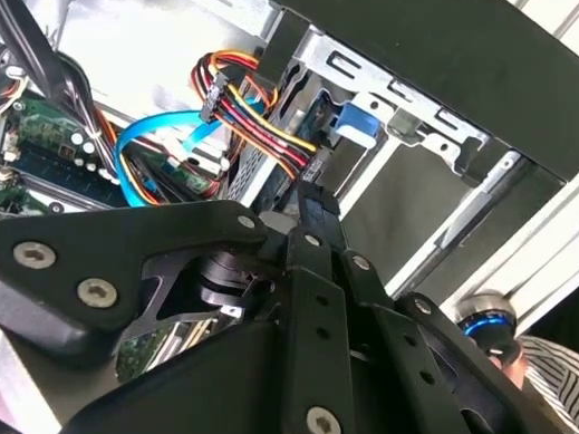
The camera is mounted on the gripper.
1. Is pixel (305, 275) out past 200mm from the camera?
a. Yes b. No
b.
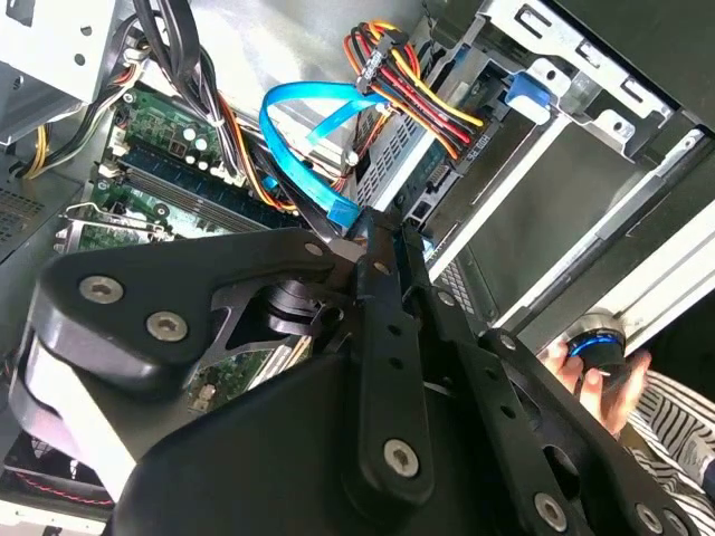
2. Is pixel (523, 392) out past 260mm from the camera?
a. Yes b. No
b.
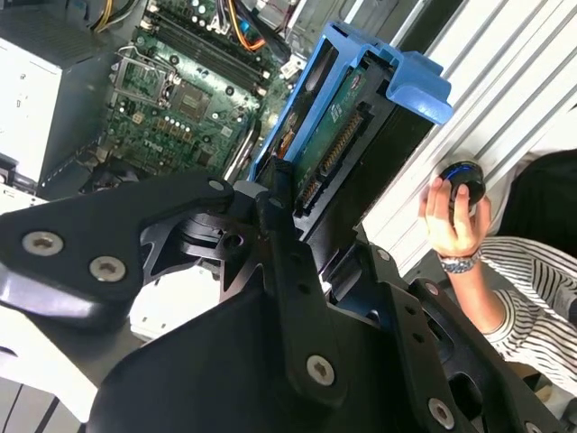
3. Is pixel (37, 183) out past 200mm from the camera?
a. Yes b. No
a.
